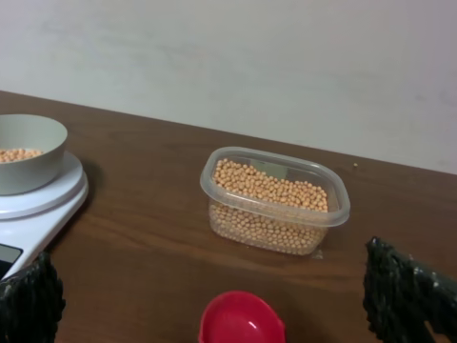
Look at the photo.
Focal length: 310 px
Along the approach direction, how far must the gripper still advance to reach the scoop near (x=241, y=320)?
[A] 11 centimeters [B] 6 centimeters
A

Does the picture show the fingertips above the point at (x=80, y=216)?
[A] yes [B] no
B

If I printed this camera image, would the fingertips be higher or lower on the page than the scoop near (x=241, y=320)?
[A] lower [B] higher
B

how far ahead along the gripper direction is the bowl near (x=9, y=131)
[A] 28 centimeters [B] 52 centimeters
A

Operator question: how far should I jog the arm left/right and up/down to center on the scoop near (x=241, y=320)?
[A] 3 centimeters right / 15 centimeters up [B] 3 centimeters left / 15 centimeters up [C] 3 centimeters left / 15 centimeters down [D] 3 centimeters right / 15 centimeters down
D

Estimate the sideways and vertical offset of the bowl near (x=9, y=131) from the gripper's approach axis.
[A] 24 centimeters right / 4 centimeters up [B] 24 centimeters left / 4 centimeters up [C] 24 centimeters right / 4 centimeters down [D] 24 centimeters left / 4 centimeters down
D

